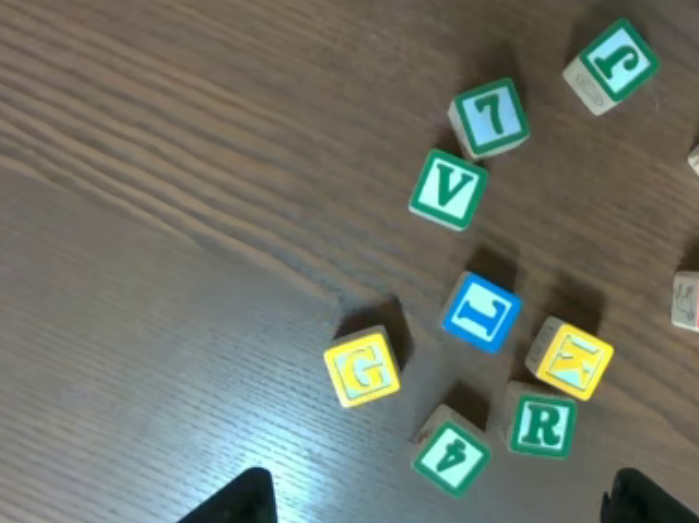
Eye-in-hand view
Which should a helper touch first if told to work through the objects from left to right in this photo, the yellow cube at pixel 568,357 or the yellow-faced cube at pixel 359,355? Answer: The yellow-faced cube
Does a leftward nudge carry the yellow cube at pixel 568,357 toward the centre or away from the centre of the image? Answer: Toward the centre
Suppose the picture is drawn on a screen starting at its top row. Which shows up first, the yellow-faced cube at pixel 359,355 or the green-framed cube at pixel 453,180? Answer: The green-framed cube
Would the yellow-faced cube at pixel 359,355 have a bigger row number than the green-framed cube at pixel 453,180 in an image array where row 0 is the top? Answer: Yes
